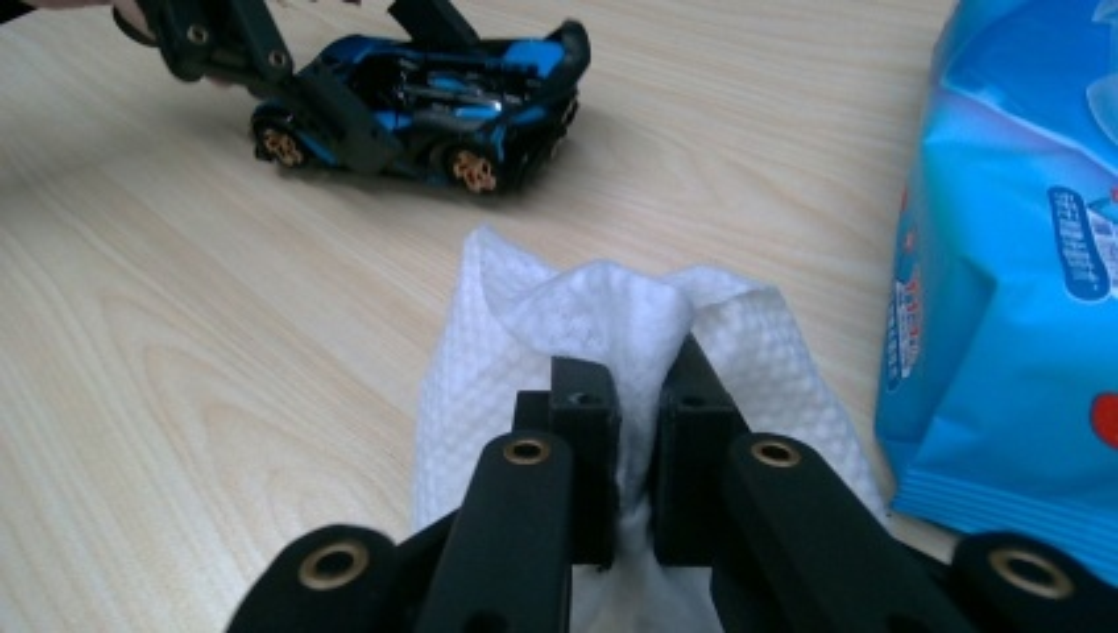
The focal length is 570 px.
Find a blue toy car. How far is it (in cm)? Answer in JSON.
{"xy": [468, 98], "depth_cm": 21.2}
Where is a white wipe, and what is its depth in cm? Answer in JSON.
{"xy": [565, 323], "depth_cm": 9.5}
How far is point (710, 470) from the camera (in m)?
0.077
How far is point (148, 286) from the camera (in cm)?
22.2
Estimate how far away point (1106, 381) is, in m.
0.094
